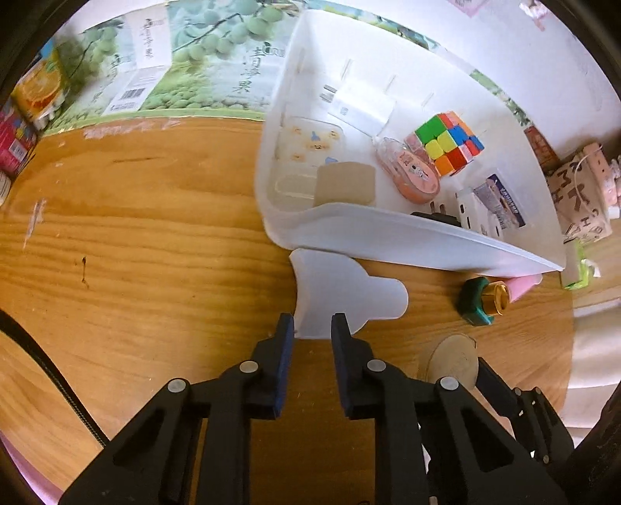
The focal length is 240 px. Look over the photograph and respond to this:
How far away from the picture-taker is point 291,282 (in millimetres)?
162

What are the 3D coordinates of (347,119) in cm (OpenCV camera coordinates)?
(3.5, -13.6, 20.0)

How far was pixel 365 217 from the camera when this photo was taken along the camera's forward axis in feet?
0.297

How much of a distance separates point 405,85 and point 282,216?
270 millimetres

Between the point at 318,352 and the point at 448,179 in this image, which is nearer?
the point at 318,352

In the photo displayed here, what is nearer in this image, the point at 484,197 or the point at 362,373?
the point at 362,373

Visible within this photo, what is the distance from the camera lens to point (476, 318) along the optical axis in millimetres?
175

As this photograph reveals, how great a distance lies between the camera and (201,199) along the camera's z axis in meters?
0.161

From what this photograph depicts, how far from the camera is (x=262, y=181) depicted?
0.323ft

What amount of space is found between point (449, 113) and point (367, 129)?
0.094m

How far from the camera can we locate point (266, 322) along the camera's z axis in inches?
5.97

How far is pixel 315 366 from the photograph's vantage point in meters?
0.152

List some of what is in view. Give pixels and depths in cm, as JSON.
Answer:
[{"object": "tape dispenser", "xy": [411, 175], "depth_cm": 19.1}, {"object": "beige block", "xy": [346, 185], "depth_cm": 12.3}, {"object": "white bin", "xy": [388, 237], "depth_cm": 11.5}]

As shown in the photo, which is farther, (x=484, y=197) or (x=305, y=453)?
(x=484, y=197)

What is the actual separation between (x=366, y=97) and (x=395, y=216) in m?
0.170

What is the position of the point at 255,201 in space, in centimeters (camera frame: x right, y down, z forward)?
(-4.1, -4.3, 17.0)

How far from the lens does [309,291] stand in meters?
0.140

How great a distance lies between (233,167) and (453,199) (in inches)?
8.55
